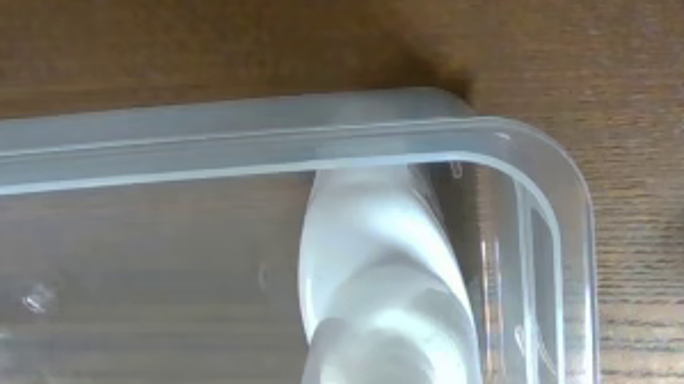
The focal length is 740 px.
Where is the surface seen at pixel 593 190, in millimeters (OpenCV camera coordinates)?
(81, 0, 230)

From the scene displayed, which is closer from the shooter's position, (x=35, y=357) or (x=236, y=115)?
(x=236, y=115)

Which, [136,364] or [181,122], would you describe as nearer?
[181,122]

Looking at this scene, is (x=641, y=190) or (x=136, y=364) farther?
(x=136, y=364)

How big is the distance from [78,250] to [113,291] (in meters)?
0.017

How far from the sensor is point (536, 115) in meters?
0.224

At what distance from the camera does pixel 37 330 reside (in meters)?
0.263

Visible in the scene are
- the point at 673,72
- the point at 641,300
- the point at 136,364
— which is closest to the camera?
the point at 673,72

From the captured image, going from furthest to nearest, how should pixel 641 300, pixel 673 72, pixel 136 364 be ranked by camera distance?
pixel 136 364, pixel 641 300, pixel 673 72

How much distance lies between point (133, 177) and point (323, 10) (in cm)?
9.9

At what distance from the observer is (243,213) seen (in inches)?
9.56

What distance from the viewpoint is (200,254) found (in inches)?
9.78

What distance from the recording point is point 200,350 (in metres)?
0.260

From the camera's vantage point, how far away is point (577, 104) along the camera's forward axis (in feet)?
0.729

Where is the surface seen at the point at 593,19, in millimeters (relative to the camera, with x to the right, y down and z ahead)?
(75, -51, 214)

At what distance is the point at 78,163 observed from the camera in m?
0.142

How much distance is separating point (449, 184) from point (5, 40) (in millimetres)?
140

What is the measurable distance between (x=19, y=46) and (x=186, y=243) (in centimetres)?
7.7

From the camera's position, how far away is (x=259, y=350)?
10.17 inches

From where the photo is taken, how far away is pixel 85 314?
25.9 cm

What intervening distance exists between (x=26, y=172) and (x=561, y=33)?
5.91 inches

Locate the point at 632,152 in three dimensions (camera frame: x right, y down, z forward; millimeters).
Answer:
(92, -13, 225)

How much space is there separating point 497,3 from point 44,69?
5.41 inches
